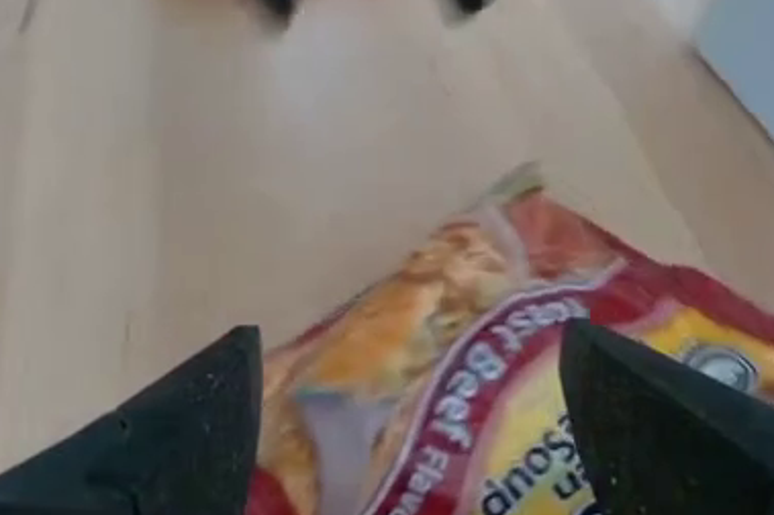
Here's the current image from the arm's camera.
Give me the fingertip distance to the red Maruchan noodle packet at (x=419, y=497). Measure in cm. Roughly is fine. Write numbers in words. Six centimetres
